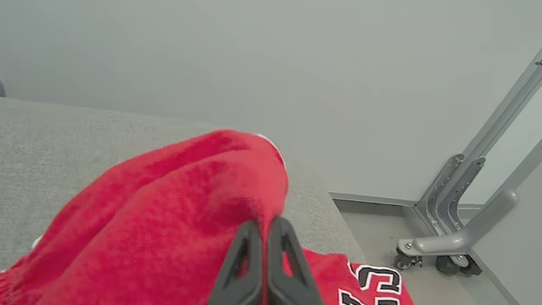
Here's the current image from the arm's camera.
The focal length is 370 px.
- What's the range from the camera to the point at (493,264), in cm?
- 80.8 centimeters
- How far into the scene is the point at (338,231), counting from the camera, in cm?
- 31.8 centimeters
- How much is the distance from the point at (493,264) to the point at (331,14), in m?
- 0.637 meters
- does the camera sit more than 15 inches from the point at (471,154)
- yes
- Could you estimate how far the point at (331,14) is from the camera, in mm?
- 634 millimeters
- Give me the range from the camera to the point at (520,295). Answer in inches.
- 29.0 inches
